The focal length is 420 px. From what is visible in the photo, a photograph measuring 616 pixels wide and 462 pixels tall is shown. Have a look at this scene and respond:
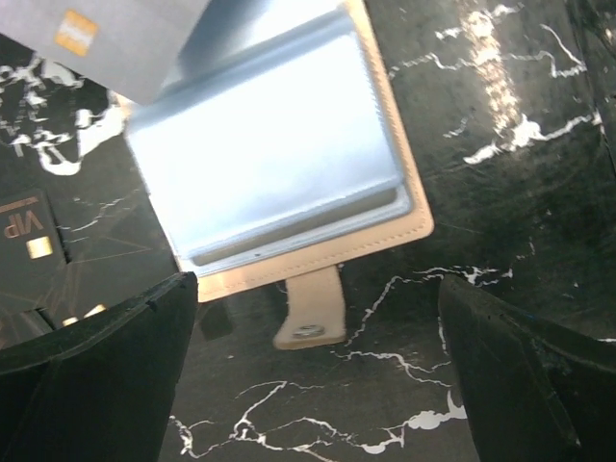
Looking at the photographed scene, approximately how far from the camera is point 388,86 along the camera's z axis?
14.6 centimetres

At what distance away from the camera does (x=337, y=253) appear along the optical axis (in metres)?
0.159

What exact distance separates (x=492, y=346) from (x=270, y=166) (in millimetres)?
96

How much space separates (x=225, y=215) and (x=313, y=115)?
0.050 m

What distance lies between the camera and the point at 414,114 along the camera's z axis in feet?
0.488

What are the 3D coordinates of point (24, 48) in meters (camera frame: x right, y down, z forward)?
(-0.122, -0.079, 0.183)

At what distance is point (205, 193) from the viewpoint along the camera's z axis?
163 millimetres

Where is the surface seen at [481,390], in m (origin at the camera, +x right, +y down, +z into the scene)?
(0.047, 0.043, 0.110)

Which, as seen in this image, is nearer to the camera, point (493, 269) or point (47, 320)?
point (493, 269)

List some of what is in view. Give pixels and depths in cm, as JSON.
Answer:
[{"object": "silver-white card", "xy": [115, 48], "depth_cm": 13.1}]

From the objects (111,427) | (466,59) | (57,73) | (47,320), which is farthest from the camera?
(47,320)

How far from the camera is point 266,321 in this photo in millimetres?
178

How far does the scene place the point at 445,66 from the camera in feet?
0.471

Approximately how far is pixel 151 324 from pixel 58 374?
0.128ft

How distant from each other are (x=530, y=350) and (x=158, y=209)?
5.63 inches

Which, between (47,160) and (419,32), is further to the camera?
(47,160)

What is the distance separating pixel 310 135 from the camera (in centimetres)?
14.9

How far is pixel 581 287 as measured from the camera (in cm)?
14.5
